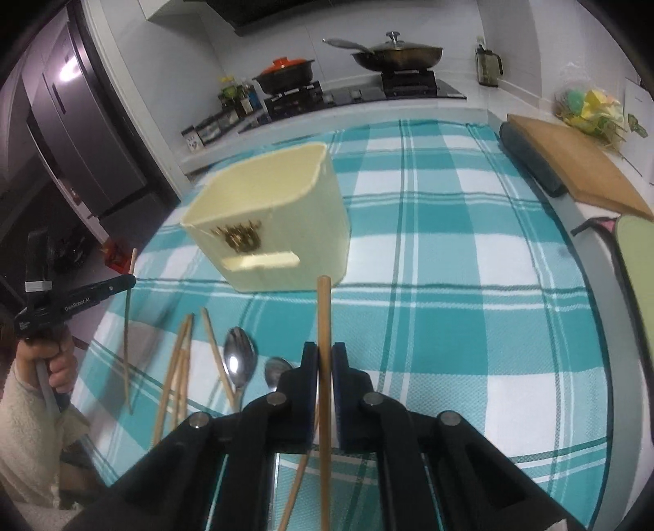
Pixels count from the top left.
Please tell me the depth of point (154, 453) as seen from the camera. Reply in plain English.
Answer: Point (154, 453) sits about 41 mm away.
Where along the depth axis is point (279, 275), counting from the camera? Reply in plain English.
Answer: 269 mm.
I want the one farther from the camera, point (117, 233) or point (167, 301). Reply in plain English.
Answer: Point (117, 233) sits farther back.
